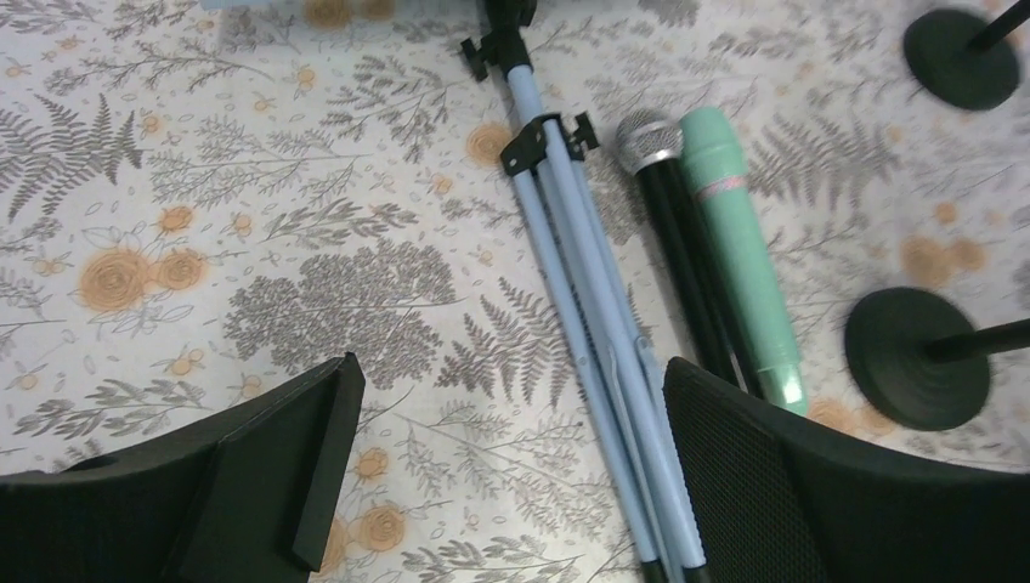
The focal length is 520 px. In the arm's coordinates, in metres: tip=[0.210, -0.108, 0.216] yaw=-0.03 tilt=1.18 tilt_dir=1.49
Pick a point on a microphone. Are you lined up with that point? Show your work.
Microphone: at (713, 163)
Where the gripper would land if lowered vertically: (476, 418)
Error right in the picture ≈ 0.169 m
Error up in the picture ≈ 0.183 m
Picture right, in the arm's axes = (cos(yaw), sin(yaw)) = (cos(-0.03), sin(-0.03)) = (1.000, -0.030)
Picture up, in the arm's axes = (-sin(yaw), cos(yaw)) = (0.030, 1.000)
Move = error right · picture right + error up · picture up = 0.169 · (1.000, -0.030) + 0.183 · (0.030, 1.000) = (0.174, 0.178) m
Target = tip + move = (0.210, -0.108) + (0.174, 0.178) = (0.384, 0.070) m
Distance to move = √(0.174² + 0.178²) = 0.249 m
Lined up (within 0.02 m)? 0.249 ≥ 0.02, so no
